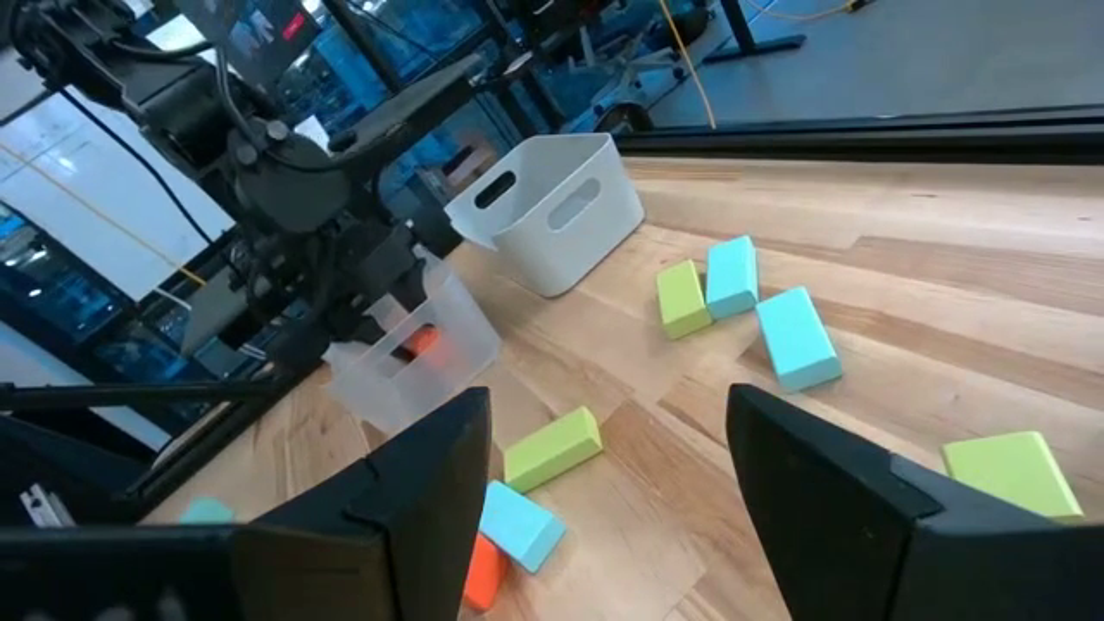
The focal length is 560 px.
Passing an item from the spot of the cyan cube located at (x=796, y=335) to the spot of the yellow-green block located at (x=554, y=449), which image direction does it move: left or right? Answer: Left
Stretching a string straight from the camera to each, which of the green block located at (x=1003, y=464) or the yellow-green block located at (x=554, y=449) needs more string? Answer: The yellow-green block
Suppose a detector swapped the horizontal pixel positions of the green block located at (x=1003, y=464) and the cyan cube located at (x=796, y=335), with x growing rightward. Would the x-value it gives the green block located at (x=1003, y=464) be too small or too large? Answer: Too small
